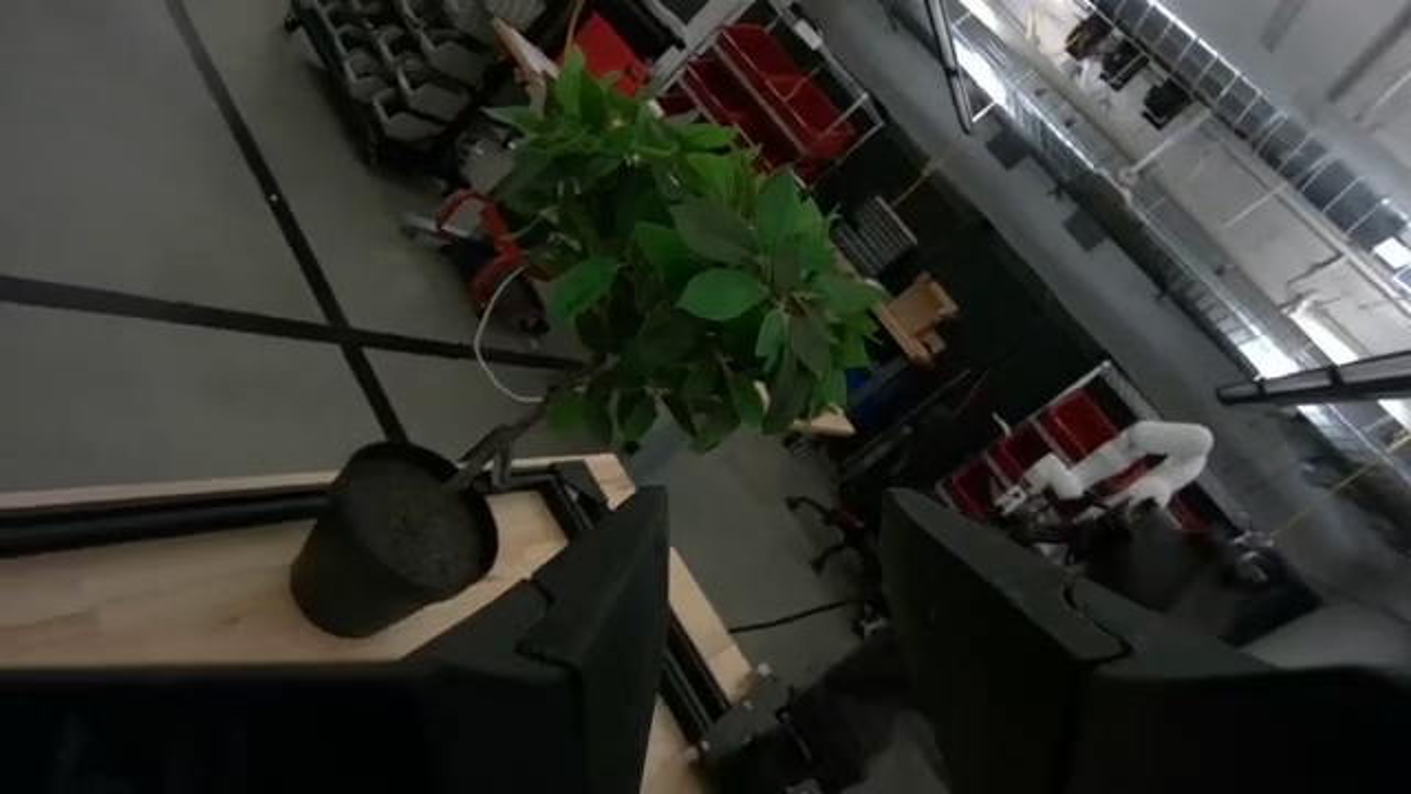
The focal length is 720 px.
teleop here, will the black pot fit between the pads at 20 cm open? Write 1 for yes and 0 for no.
1

depth of the black pot
45.8 cm.

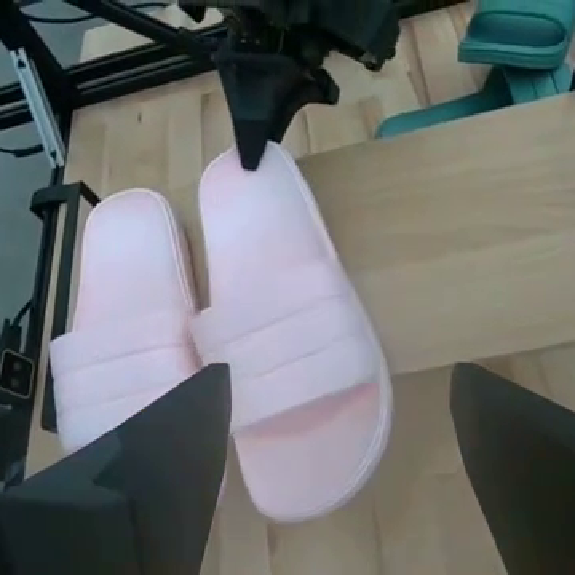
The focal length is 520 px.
teleop here, will the pink slide at pixel (283,326) fit between the pads at 20 cm open? Write 1 for yes and 0 for no.
1

depth of the pink slide at pixel (283,326)
29.8 cm.

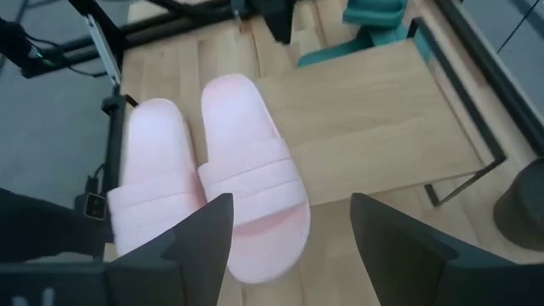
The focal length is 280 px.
depth of the pink slide at pixel (250,169)
27.3 cm.

